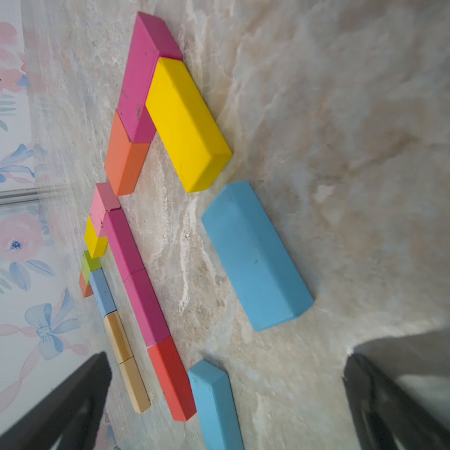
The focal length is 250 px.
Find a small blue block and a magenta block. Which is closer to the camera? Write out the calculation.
Small blue block: pixel (101, 291), depth ≈ 34.1 cm
Magenta block: pixel (154, 44), depth ≈ 12.6 cm
Compare the depths: 12.6 < 34.1
Closer: magenta block
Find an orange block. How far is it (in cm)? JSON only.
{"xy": [126, 153], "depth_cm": 17.8}
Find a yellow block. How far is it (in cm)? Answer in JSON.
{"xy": [199, 152], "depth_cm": 11.7}
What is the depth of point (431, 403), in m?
0.080
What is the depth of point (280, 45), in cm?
9.3
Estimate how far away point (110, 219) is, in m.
0.234
